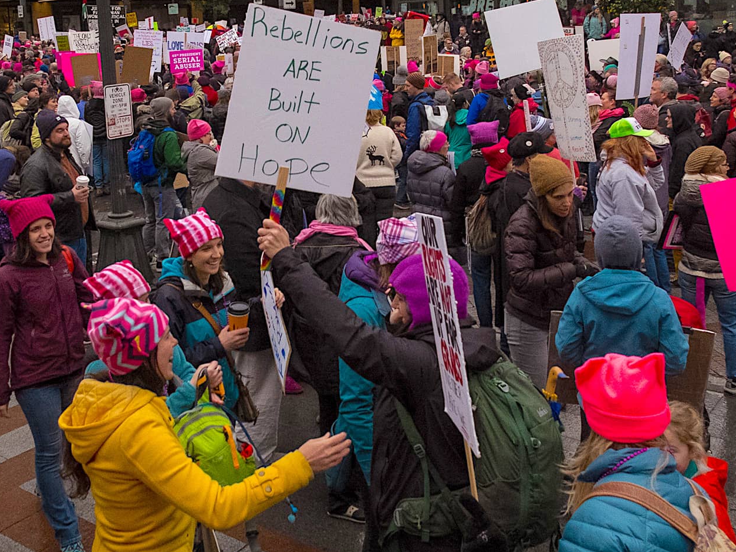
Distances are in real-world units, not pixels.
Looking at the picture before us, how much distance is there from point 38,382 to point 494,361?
8.30 ft

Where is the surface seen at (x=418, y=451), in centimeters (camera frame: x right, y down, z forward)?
(17, 57, 277)

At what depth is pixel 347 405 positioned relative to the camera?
13.5 feet

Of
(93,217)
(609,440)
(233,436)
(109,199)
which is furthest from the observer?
(109,199)

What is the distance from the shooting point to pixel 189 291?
160 inches

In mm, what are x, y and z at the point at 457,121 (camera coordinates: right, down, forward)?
(1194, -2059, 11328)

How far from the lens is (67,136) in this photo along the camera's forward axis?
7.36 m

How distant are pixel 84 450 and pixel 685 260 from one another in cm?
482

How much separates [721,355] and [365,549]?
4.53 m

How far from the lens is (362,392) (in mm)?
4078

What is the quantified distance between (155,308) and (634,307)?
2.26m

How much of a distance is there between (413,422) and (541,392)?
2.46ft

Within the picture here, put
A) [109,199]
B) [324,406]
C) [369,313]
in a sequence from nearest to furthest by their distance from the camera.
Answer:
1. [369,313]
2. [324,406]
3. [109,199]

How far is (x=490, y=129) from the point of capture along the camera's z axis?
24.4 ft

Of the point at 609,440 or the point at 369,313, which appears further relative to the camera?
the point at 369,313

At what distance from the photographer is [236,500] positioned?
8.41ft

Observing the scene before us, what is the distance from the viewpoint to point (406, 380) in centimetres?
276

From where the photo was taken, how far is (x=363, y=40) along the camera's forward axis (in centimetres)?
341

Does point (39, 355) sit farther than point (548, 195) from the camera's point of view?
No

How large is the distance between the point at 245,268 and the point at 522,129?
623 centimetres

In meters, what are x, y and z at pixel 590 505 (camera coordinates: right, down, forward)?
(0.63, 0.65, 2.39)

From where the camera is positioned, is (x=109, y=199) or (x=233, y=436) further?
(x=109, y=199)

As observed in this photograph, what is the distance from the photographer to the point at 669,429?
2677mm
